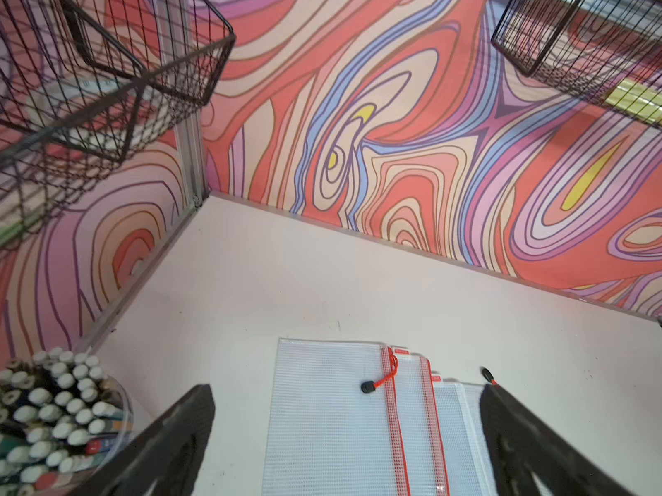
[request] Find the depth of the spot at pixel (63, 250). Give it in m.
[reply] 0.360
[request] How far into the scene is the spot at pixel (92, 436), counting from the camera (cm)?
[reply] 18.4
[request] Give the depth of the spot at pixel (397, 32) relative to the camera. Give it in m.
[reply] 0.413
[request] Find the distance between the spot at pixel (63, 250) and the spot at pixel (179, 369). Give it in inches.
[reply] 7.8
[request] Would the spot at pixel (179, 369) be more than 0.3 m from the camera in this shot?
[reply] yes
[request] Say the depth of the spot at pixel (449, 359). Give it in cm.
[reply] 46.5
